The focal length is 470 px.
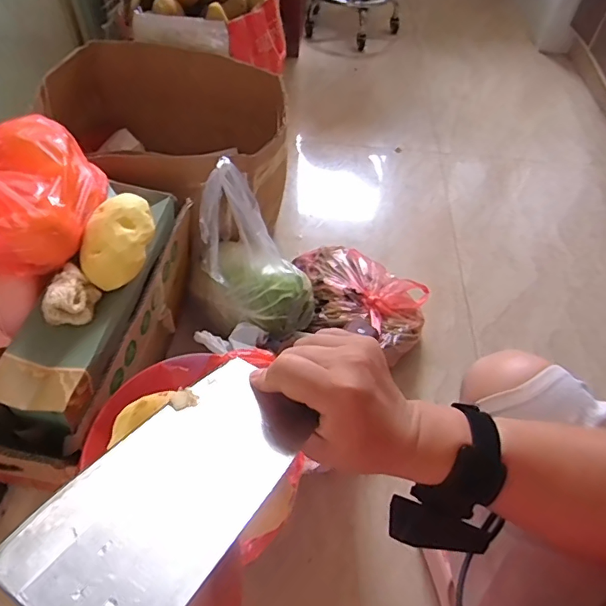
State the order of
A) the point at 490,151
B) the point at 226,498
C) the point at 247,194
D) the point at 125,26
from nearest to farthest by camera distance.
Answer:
the point at 226,498, the point at 247,194, the point at 125,26, the point at 490,151

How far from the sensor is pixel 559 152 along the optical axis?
1430 millimetres

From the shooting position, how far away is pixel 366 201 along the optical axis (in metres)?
2.38

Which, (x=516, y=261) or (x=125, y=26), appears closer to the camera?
(x=125, y=26)

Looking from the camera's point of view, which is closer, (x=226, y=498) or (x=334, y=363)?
(x=226, y=498)

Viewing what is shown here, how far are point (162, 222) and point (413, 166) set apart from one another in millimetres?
854

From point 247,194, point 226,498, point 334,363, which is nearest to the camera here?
point 226,498

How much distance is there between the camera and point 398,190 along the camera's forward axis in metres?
1.23

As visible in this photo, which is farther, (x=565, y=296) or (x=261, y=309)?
(x=565, y=296)

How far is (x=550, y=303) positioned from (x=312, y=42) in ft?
4.38

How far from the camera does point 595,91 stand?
1.67 meters

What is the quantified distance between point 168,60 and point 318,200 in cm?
142.3

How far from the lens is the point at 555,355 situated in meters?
0.99

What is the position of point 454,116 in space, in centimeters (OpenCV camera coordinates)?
(48.3, -59.5, 147.5)

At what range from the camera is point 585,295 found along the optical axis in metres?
1.09

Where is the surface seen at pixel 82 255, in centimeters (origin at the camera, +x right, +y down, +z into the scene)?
(-27.0, -6.0, 58.2)

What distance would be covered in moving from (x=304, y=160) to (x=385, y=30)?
680 millimetres

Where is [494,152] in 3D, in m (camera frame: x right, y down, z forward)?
(0.584, -0.457, 1.413)

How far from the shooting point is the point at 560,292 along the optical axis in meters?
1.10

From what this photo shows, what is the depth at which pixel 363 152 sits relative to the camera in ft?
4.49

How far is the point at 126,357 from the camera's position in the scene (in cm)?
64.8

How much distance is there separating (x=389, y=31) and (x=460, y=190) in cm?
91.4

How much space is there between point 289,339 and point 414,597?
43.7 centimetres
